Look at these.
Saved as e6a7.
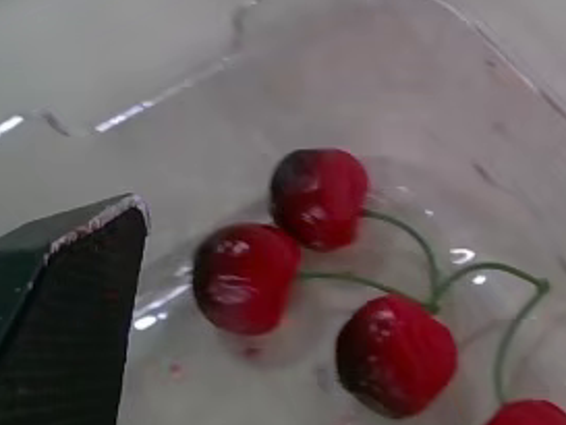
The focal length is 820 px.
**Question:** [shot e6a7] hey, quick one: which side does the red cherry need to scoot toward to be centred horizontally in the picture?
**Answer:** Left

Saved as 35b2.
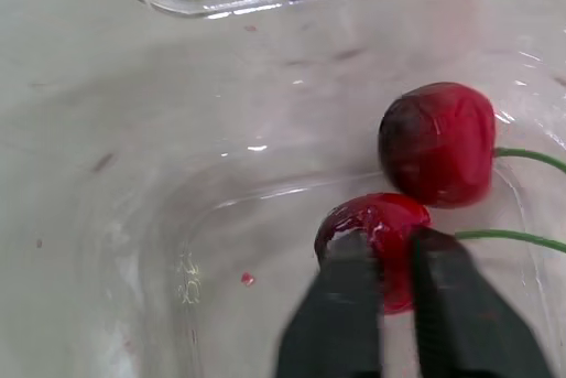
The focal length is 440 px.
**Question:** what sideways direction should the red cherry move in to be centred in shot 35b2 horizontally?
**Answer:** Left

